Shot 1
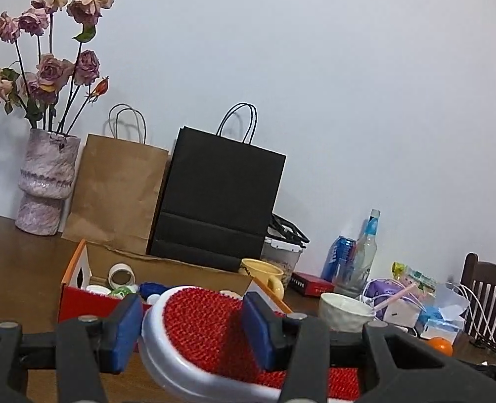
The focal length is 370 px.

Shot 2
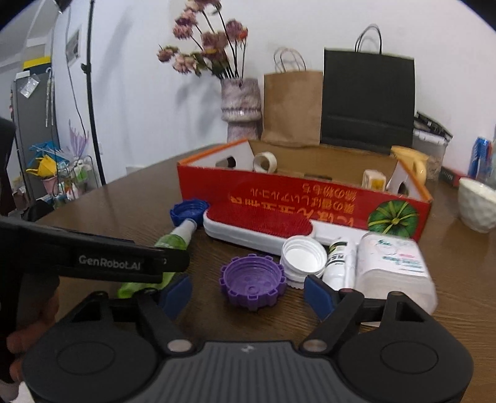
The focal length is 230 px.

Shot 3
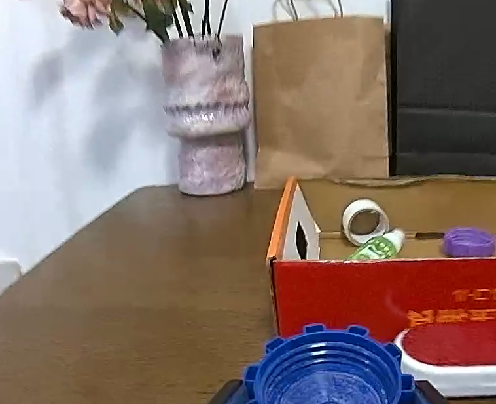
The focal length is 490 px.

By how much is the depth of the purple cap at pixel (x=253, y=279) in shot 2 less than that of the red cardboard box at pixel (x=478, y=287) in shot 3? 97 mm
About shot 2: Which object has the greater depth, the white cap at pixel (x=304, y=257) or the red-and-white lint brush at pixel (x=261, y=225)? the red-and-white lint brush
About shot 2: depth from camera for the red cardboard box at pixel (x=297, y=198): about 259 mm
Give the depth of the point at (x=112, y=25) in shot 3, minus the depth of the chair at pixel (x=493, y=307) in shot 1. -493 mm
